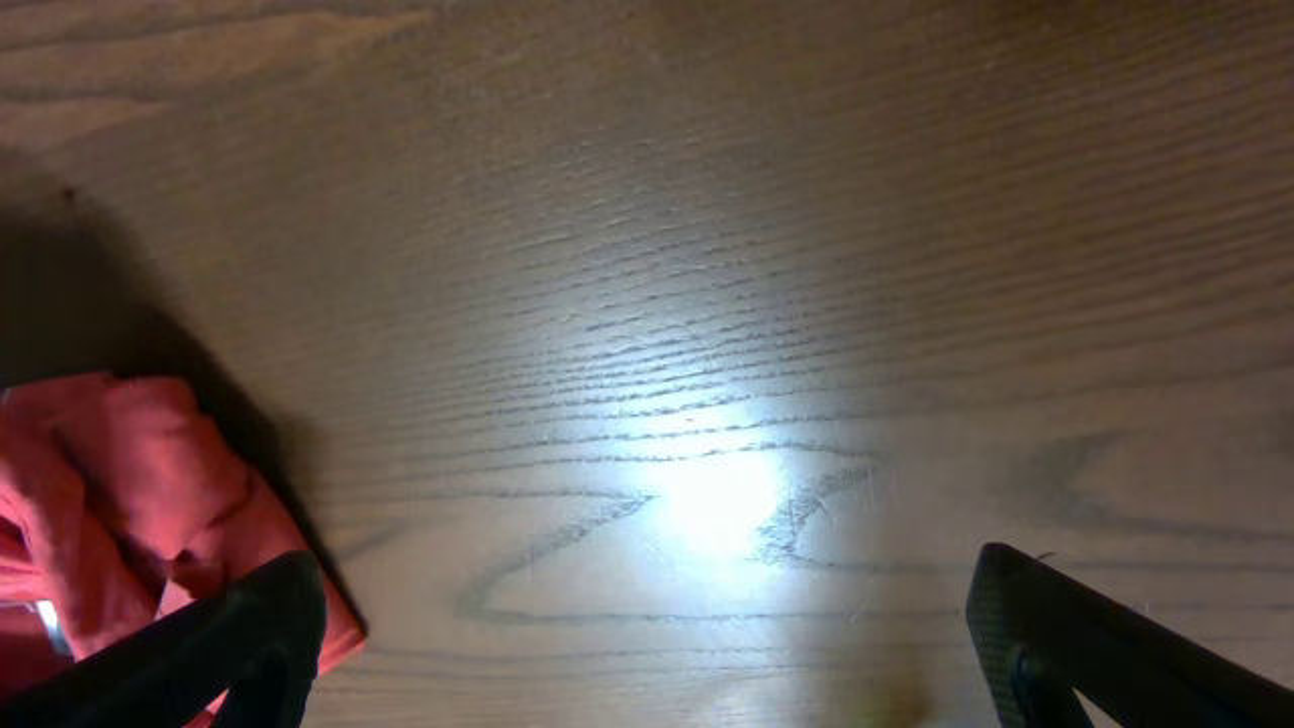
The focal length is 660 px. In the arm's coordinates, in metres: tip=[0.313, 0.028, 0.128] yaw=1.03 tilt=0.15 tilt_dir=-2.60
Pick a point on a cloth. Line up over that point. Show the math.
Cloth: at (142, 514)
Going straight down, the gripper lands at: (698, 320)
Offset right in the picture ≈ -0.207 m
Offset up in the picture ≈ -0.075 m
Picture right, in the arm's axes = (cos(yaw), sin(yaw)) = (cos(1.03), sin(1.03)) = (0.515, 0.857)
Picture up, in the arm's axes = (-sin(yaw), cos(yaw)) = (-0.857, 0.515)
Move = offset right * picture right + offset up * picture up = -0.207 * (0.515, 0.857) + (-0.075) * (-0.857, 0.515) = (-0.042, -0.216) m
New position = tip + move = (0.313, 0.028) + (-0.042, -0.216) = (0.271, -0.188) m
Length of the move = sqrt((-0.042)^2 + (-0.216)^2) = 0.220 m
Lined up before moving (within 0.02 m)? 0.220 >= 0.02, so no
